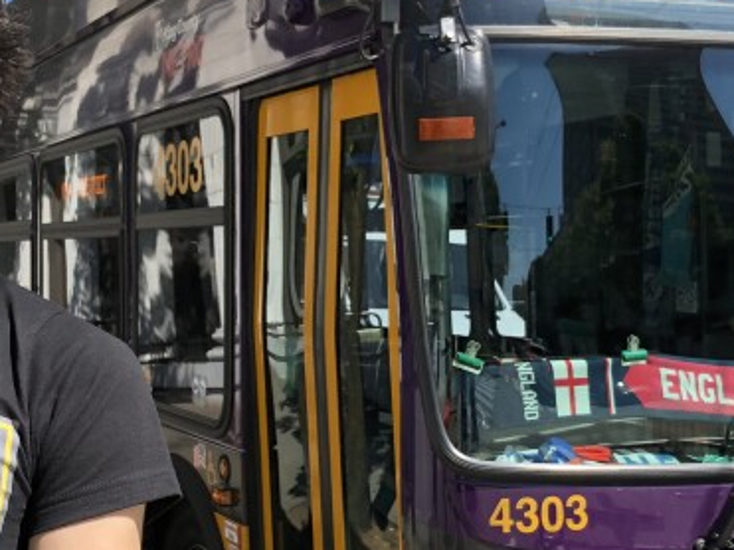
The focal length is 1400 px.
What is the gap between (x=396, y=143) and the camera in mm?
3333

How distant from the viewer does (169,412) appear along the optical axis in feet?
17.6

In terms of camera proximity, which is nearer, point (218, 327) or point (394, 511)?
point (394, 511)

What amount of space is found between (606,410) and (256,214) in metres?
1.55

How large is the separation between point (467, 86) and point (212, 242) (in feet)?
6.25

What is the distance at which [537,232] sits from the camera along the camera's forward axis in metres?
3.48

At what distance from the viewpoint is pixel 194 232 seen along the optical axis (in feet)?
16.7

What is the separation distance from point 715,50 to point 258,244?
161 cm

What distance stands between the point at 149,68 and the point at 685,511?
3.09m

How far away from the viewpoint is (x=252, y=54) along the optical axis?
4.57 m

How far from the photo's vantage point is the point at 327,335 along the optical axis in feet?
13.3

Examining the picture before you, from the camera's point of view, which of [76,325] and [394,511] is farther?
[394,511]

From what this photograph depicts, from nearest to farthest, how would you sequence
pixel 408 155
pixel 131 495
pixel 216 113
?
pixel 131 495
pixel 408 155
pixel 216 113

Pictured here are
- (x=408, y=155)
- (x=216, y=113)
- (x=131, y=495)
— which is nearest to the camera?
(x=131, y=495)

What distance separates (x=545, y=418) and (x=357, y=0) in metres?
1.15

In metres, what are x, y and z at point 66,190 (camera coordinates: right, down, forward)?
(-1.42, -0.40, 6.61)

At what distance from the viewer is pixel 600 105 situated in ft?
11.7

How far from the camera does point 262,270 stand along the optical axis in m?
4.52

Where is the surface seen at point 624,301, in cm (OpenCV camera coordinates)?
(65, 7, 353)

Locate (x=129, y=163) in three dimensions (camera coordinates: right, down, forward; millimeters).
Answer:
(-975, -459, 5751)

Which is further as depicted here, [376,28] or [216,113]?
[216,113]

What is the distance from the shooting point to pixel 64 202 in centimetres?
664

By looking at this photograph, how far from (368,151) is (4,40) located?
6.87 ft
